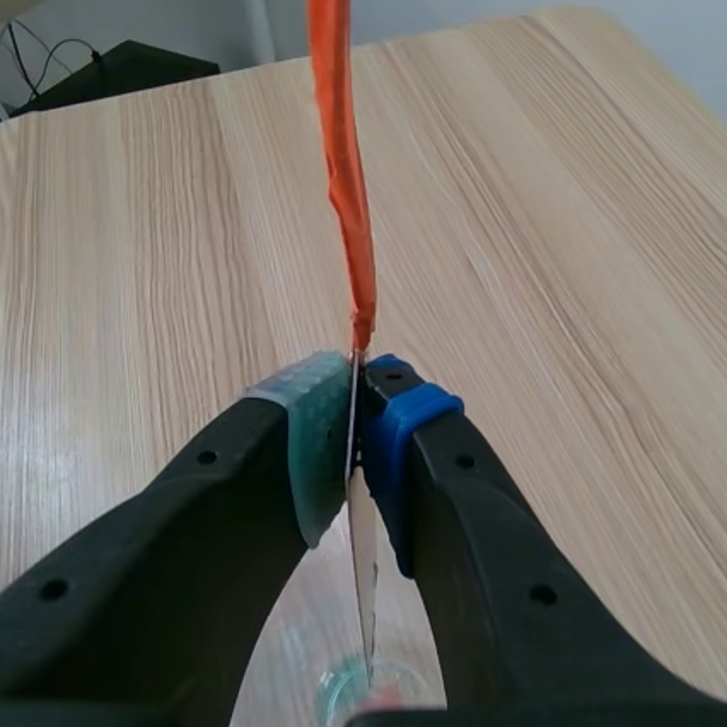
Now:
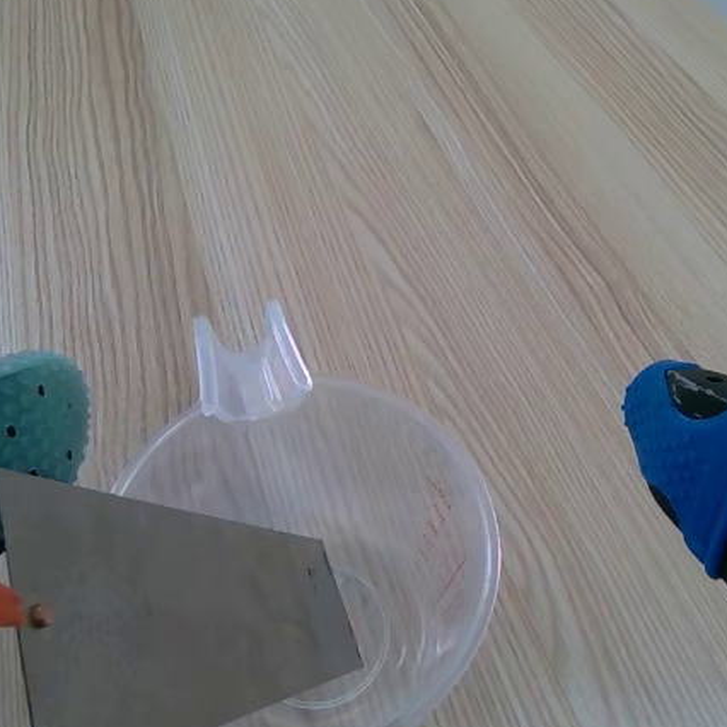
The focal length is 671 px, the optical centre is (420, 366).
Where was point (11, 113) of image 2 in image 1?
[138, 274]
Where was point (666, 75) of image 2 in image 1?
[686, 202]
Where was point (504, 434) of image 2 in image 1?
hidden
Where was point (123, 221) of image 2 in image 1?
[226, 366]
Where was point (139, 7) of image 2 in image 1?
[234, 169]
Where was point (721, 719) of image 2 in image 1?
out of view
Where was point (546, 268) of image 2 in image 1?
[572, 397]
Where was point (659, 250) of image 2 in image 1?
[673, 375]
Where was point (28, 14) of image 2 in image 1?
[148, 183]
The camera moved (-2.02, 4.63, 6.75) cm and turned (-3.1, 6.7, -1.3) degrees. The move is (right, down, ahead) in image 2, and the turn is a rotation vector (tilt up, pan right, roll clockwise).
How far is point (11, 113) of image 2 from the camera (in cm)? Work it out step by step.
Same point in image 1: (138, 274)
Lens distortion: too large to triangulate
Depth by eye ≈ 36.6 cm
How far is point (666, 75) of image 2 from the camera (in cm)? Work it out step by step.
Same point in image 1: (686, 202)
Lens distortion: small
Without the rotation = (686, 202) rotated by (3.1, -6.7, 1.3) degrees = (606, 175)
Shift in y = 175 - 75 = 100 px
Pixels from centre = 175 - 366 = -191 px
Depth = (focal length · move down - pixels from centre · move ahead) / shift = (671 · 4.63 - (-191) · 6.75) / 100 = (3106.73 - (-1289.25)) / 100 = 4395.98 / 100 = 44.0 cm
